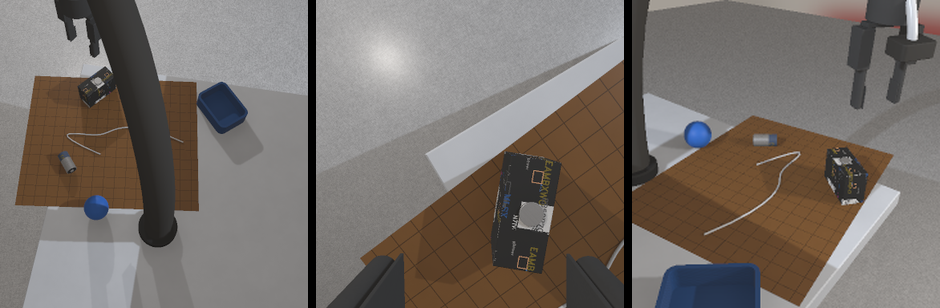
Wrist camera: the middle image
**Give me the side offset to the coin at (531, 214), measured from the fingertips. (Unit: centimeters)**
3.7 centimeters to the right

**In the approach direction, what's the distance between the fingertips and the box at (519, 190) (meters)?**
0.104 meters

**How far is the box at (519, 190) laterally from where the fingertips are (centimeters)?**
2.8 centimeters to the right

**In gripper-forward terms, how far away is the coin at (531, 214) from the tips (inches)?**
4.0 inches

